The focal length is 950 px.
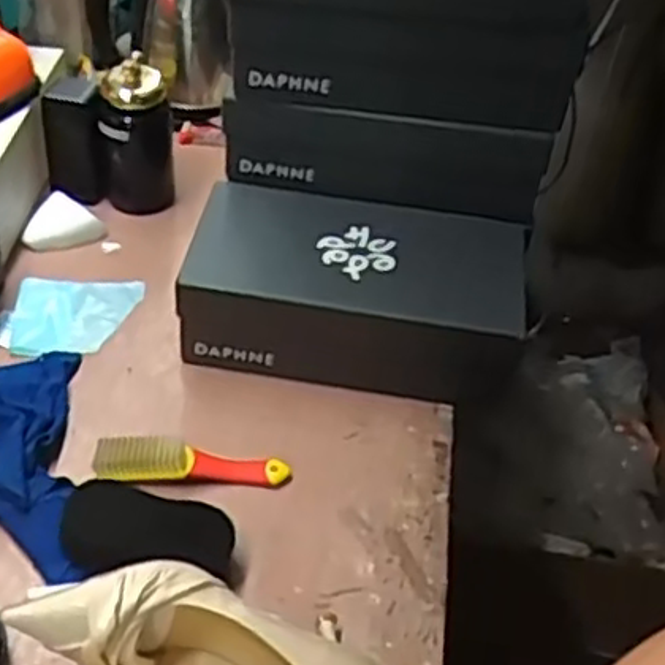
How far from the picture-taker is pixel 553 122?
2.830 feet

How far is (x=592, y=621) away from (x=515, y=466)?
23.4 centimetres

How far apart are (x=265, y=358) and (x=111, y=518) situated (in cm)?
21.8

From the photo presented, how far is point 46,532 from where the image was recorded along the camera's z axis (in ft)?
2.300

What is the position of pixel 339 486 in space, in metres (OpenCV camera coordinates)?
(0.005, 0.125, 0.776)

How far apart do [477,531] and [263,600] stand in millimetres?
488

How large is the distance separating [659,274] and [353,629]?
0.821 metres

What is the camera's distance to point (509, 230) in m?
0.920

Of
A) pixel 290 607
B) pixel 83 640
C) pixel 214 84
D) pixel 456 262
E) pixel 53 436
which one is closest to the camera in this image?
pixel 83 640

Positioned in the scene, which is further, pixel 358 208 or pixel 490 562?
pixel 490 562

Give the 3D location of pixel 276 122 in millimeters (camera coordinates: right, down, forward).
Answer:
(-53, -194, 885)

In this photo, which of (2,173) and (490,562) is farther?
(490,562)

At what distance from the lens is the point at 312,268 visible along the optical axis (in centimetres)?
84.2

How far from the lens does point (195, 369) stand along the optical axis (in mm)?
859

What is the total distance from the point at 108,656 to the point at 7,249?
48.5 cm

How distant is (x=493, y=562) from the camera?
128.2 centimetres

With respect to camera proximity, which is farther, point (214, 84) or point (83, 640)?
point (214, 84)

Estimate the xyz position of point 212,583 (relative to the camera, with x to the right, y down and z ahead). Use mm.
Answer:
(-79, 167, 625)

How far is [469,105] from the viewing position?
847 mm

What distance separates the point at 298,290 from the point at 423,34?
0.235 meters

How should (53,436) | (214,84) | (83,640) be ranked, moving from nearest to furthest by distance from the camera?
(83,640), (53,436), (214,84)

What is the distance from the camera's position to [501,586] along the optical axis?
4.215 feet

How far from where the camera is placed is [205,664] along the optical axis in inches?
24.99
